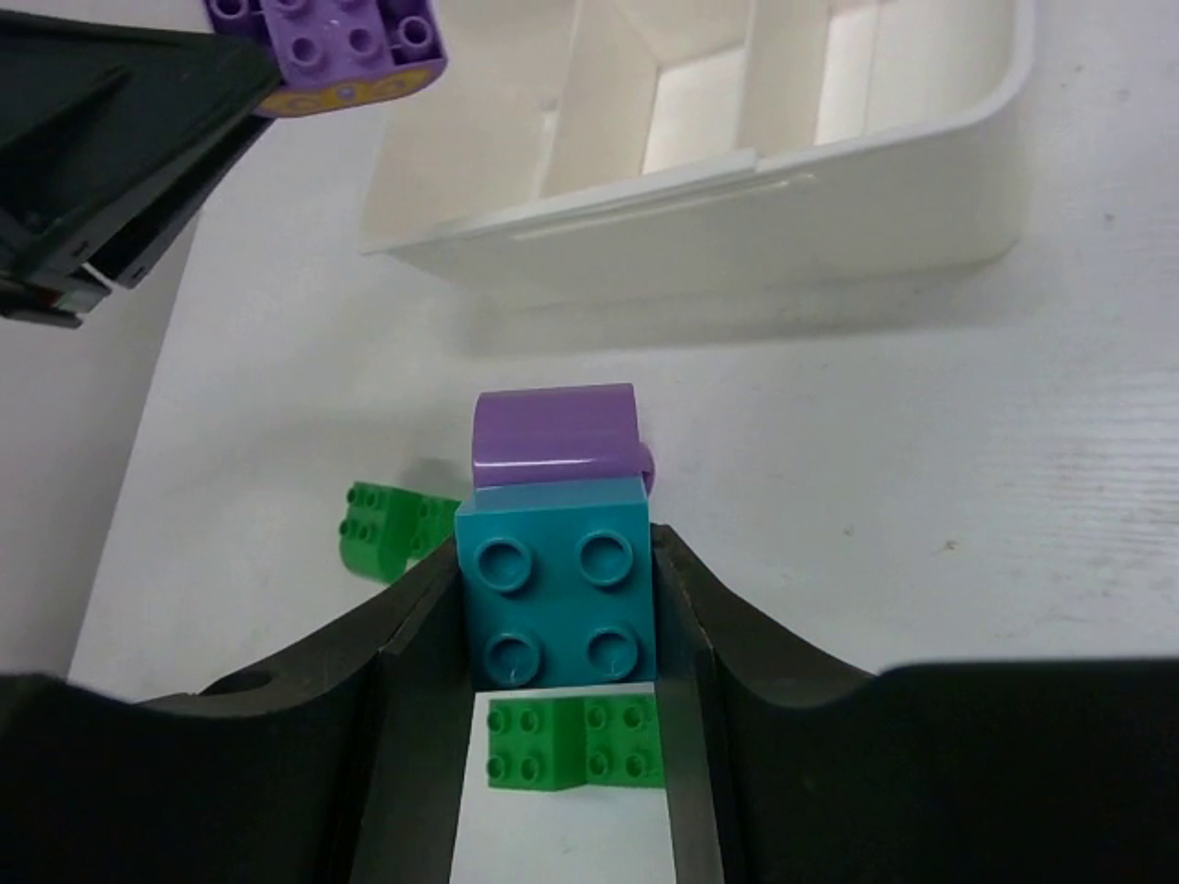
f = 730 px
Taking the top-left corner as the origin, which would have the maximum y pixel coordinate, the green brick located at (x=535, y=735) or the purple lego located at (x=562, y=433)? the green brick
Which of the teal-blue brick located at (x=555, y=553) or the green brick located at (x=535, y=735) would a wiper moving upward from the image's bottom border reach sooner? the green brick
Would a depth camera at this viewpoint give the green brick located at (x=535, y=735) a lesser depth reading than the purple lego located at (x=562, y=433)? no
